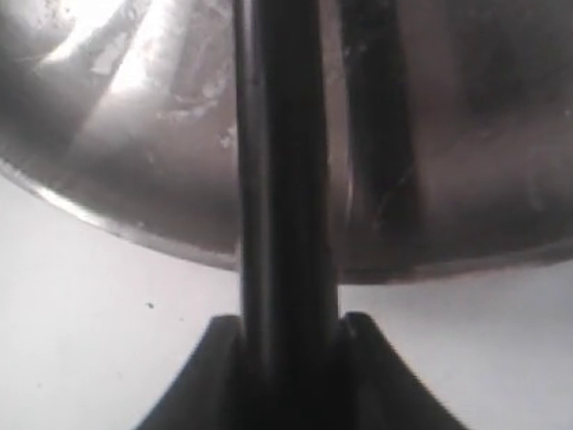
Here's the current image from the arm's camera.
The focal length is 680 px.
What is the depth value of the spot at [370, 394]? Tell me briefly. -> 0.084 metres or so.
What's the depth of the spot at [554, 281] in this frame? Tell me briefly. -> 0.142 metres.
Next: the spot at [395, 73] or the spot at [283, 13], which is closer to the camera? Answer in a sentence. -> That's the spot at [283, 13].
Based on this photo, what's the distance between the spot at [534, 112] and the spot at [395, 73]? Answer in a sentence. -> My estimate is 0.027 metres.
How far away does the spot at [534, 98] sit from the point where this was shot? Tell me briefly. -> Somewhere near 0.128 metres.
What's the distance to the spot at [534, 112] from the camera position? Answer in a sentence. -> The depth is 0.129 metres.
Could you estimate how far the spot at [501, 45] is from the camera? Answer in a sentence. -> I'd say 0.128 metres.
